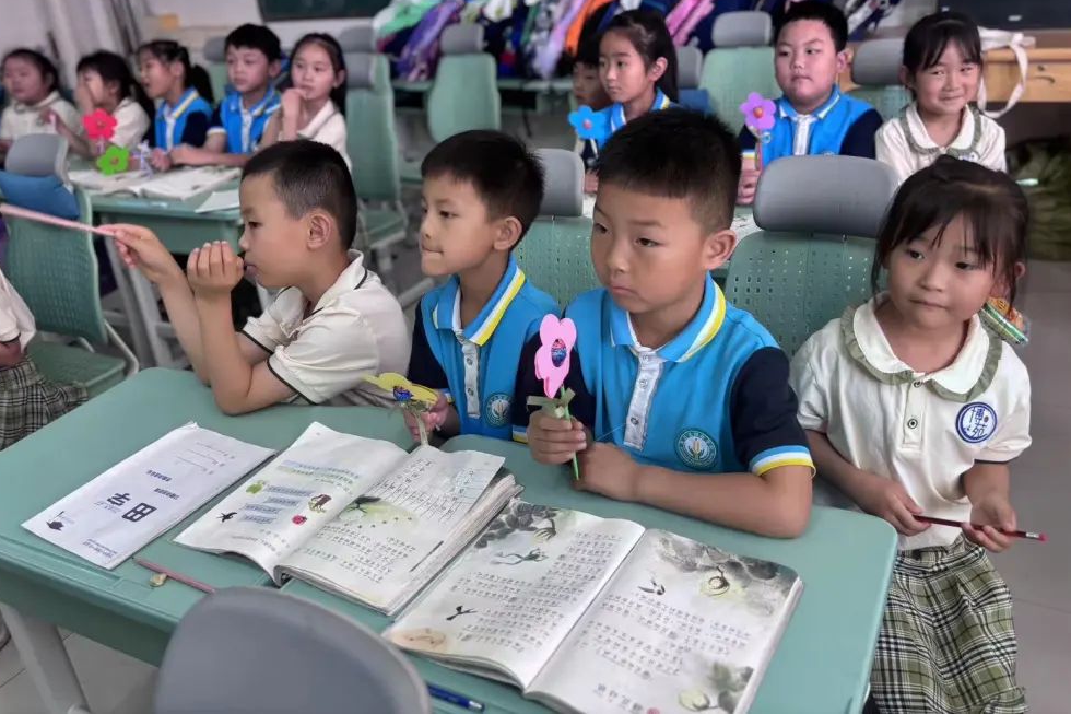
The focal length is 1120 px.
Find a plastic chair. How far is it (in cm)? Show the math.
Pixel: (66, 301)
Edges: (37, 223), (98, 393)
Apparent span = sqrt((98 - 37)^2 + (393 - 223)^2) = 181 px
Real span: about 33.0 cm
Depth = focal length * real span / apparent span = 1120 * 33.0 / 181 = 204.2 cm
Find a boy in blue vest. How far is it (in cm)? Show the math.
Pixel: (674, 346)
Edges: (643, 115), (703, 519)
Apparent span = sqrt((703 - 643)^2 + (519 - 115)^2) = 408 px
Real span: about 44.4 cm
Depth = focal length * real span / apparent span = 1120 * 44.4 / 408 = 121.9 cm
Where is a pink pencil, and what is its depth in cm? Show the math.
Pixel: (979, 527)
Edges: (914, 517), (1047, 538)
Apparent span = sqrt((1047 - 914)^2 + (538 - 517)^2) = 135 px
Real span: about 13.4 cm
Depth = focal length * real span / apparent span = 1120 * 13.4 / 135 = 111.2 cm
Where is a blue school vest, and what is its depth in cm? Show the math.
Pixel: (675, 386)
Edges: (565, 315), (808, 464)
Apparent span = sqrt((808 - 565)^2 + (464 - 315)^2) = 285 px
Real span: about 31.6 cm
Depth = focal length * real span / apparent span = 1120 * 31.6 / 285 = 124.2 cm
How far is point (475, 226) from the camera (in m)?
1.41
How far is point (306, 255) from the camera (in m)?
1.55
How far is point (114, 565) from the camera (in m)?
1.11
